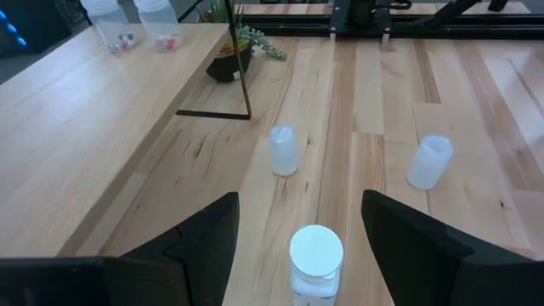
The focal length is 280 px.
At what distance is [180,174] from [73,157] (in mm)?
181

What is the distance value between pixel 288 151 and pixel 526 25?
1.911 feet

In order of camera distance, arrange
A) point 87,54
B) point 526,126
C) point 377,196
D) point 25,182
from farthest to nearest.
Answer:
point 526,126
point 87,54
point 25,182
point 377,196

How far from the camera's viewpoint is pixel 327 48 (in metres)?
0.574

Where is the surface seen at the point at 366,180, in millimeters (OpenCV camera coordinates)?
(115, 31, 343)

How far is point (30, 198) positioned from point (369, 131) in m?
0.377

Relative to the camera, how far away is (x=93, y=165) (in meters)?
0.190

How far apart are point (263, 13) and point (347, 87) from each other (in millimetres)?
386

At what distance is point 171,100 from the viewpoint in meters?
0.235

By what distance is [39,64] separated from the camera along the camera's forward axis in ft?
0.987

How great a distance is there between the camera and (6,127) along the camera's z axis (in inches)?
8.90

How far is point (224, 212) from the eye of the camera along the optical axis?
8.5 cm

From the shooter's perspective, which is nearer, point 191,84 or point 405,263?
point 405,263

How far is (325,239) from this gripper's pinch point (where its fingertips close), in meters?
0.108

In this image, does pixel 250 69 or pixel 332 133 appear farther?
pixel 250 69

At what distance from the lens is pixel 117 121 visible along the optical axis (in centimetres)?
22.1

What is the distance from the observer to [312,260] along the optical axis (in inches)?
7.73

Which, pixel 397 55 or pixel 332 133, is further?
pixel 397 55

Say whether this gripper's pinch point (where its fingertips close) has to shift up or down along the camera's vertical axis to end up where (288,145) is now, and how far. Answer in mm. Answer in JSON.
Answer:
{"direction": "up", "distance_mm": 31}

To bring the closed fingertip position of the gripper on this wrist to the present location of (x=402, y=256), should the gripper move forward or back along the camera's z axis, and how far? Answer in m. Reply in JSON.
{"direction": "back", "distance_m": 0.032}

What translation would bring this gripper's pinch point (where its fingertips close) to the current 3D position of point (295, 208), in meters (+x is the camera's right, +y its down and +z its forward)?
(0.014, 0.043, 0.214)

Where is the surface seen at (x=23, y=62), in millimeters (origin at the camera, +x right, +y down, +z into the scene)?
(-2427, -905, 2634)

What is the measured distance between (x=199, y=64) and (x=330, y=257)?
0.705 feet

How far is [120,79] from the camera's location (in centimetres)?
26.5

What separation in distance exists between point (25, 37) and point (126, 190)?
3419mm

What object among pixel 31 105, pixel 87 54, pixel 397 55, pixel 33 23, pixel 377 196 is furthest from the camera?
pixel 33 23

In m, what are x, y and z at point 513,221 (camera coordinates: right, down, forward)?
(0.256, 0.070, 0.291)
